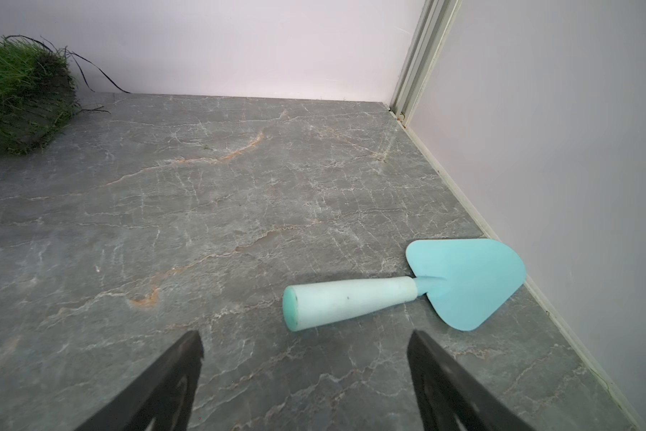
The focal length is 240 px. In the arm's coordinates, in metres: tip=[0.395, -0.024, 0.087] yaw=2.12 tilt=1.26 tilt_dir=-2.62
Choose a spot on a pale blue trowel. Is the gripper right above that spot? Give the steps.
Pale blue trowel: at (470, 273)
Where the gripper would land: (294, 390)
Gap right in the image ≈ 0.144 m
Gap up in the image ≈ 0.078 m
Image right, in the arm's axes = (cos(yaw), sin(yaw)) = (cos(2.12), sin(2.12)) = (-0.522, 0.853)
Image up, in the arm's axes = (-sin(yaw), cos(yaw)) = (-0.853, -0.522)
Move = gap right * image right + gap up * image up = 0.144 * (-0.522, 0.853) + 0.078 * (-0.853, -0.522) = (-0.142, 0.082) m
Goal = tip + move = (0.395, -0.024) + (-0.142, 0.082) = (0.253, 0.058) m
Distance to move = sqrt((-0.142)^2 + 0.082^2) = 0.164 m
Lined up (within 0.02 m)? 0.164 >= 0.02, so no
